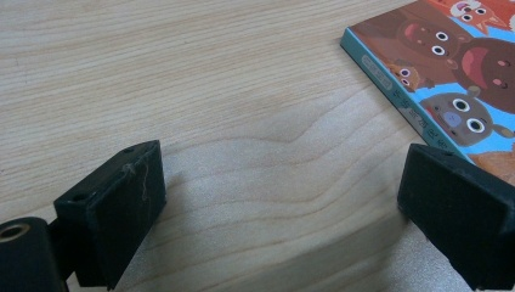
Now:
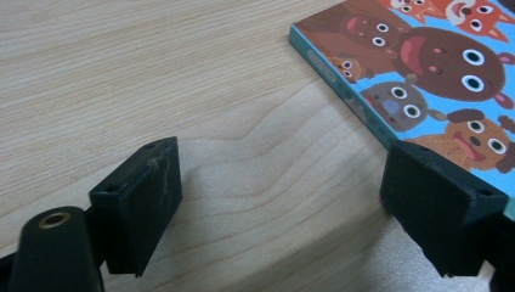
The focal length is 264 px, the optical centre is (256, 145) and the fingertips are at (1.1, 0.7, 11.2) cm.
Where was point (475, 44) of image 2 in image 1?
out of view
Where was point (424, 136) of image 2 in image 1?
[489, 153]
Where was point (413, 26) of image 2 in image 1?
[475, 36]
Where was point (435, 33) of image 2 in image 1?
[499, 45]
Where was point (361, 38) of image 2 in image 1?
[419, 46]
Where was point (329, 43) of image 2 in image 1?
[386, 49]
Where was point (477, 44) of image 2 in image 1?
out of view
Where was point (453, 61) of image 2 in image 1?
out of view
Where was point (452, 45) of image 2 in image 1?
out of view
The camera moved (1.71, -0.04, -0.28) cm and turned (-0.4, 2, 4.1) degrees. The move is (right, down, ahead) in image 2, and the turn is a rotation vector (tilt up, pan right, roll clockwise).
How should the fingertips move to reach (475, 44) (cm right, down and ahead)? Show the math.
Match in image 1: out of view, so can't triangulate
Estimated depth ≈ 12.3 cm
Right of the camera = (x - centre x) × depth / focal length = (475 - 256) × 12.3 / 264 = 10.2 cm
Down from the camera = (y - centre y) × depth / focal length = (44 - 145) × 12.3 / 264 = -4.7 cm
Offset = (right, down, depth) - fingertips = (10.2, -4.7, 12.3) - (1.1, 0.7, 11.2) = (9.1, -5.4, 1.1) cm
Between the fingers? no
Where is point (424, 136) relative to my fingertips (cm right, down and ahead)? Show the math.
Match in image 1: (489, 153)
Lens distortion: small
With the camera's turn undone = (489, 153) rotated by (0.4, -2, -4.1) degrees = (473, 135)
Disparity in x = 473 - 424 = 49 px
Pixels from centre = 473 - 256 = 217 px
Depth = (focal length × move right - pixels from centre × move ahead) / disparity = (264 × 1.71 - 217 × (-0.28)) / 49 = (451.44 - (-60.76)) / 49 = 512.2 / 49 = 10.5 cm
Right of the camera = (x - centre x) × depth / focal length = (424 - 256) × 10.5 / 264 = 6.7 cm
Down from the camera = (y - centre y) × depth / focal length = (136 - 145) × 10.5 / 264 = -0.4 cm
Offset = (right, down, depth) - fingertips = (6.7, -0.4, 10.5) - (1.1, 0.7, 11.2) = (5.6, -1.1, -0.7) cm
Between the fingers? no
